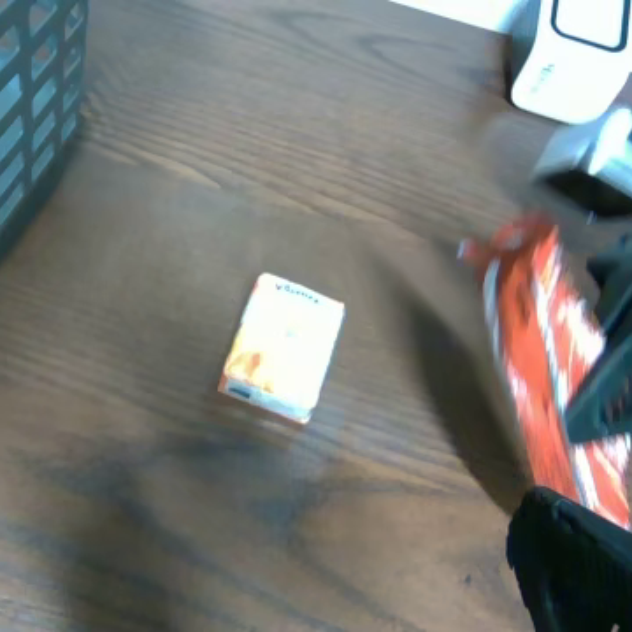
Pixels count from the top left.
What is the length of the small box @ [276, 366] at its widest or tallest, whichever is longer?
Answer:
7.5 centimeters.
